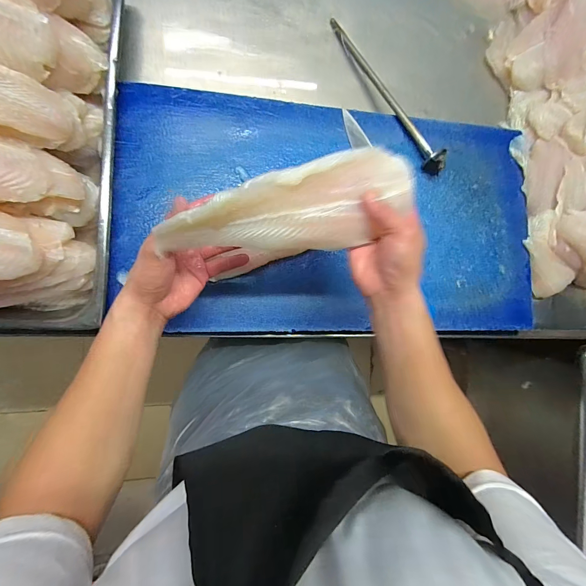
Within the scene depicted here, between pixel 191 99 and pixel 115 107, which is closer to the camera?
pixel 115 107

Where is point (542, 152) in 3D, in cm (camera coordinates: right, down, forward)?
(45.0, -25.3, 56.0)

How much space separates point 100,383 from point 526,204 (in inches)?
28.32

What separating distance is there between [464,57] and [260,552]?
79.2cm

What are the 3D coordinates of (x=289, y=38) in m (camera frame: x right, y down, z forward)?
(-0.007, -0.435, 0.531)

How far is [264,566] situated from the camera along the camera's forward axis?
0.17m

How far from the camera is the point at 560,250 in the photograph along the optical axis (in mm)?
564

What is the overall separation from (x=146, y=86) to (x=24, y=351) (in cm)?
121.0

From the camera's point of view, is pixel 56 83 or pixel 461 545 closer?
pixel 461 545

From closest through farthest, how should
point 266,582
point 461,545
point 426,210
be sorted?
point 266,582
point 461,545
point 426,210

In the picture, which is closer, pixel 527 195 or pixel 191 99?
pixel 191 99

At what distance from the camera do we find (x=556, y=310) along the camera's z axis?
602 mm

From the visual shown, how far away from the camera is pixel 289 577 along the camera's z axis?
169mm

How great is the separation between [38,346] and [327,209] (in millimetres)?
1388

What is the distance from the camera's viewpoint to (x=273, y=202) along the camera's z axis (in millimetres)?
319

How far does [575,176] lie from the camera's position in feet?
1.81

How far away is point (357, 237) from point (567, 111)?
54.2cm

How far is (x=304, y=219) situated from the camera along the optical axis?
0.34 m

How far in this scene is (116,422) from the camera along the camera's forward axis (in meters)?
0.32

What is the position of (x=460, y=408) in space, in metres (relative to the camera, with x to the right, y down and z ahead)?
(0.184, 0.127, 0.341)

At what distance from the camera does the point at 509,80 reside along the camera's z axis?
23.04 inches

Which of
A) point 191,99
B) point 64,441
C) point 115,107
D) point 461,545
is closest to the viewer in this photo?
point 461,545

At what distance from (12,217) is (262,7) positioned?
0.50m
